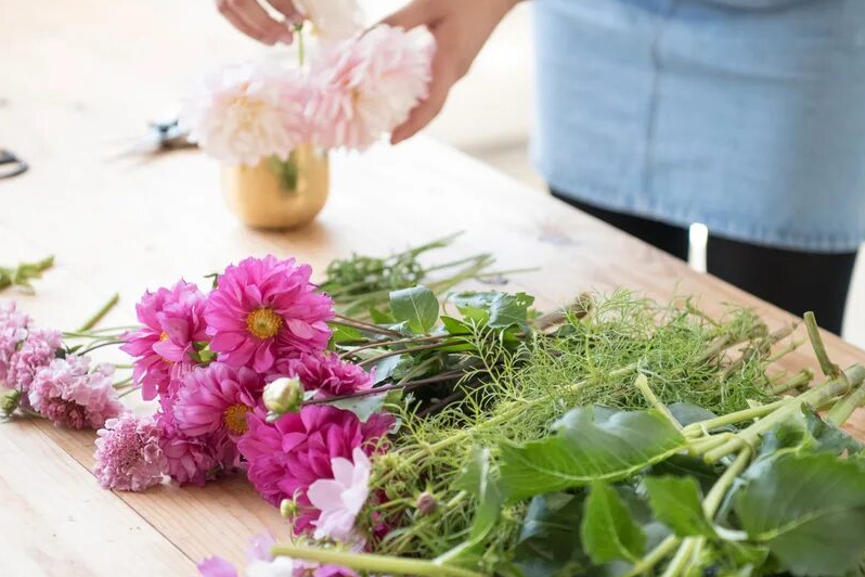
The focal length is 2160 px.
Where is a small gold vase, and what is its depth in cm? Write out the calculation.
Pixel: (279, 190)
Edge pixels: (226, 201), (328, 178)
Apparent span = √((328 − 226)² + (201 − 178)²) = 105 px
Real span ≈ 8.0 cm
Depth = focal length × real span / apparent span = 2160 × 8.0 / 105 = 164.6 cm
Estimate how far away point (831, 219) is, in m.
1.810
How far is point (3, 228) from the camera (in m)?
1.669
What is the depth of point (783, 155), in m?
1.809
